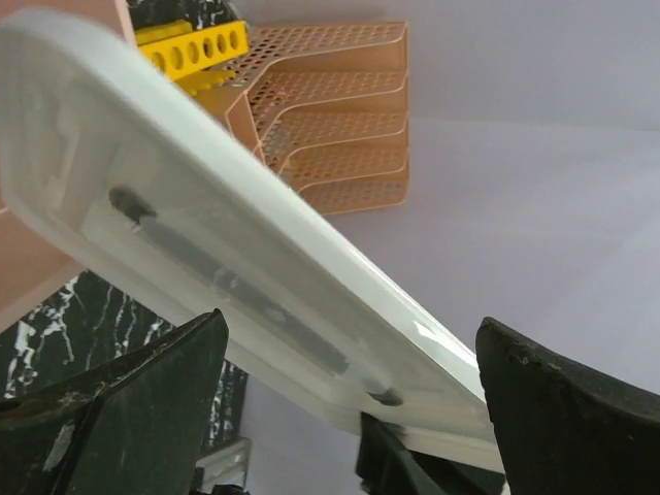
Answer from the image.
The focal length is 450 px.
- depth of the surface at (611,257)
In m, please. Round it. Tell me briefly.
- 0.80m from the camera.
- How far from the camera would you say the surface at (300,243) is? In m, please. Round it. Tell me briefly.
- Approximately 0.17m.
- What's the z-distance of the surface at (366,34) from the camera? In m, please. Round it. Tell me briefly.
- 0.72m.
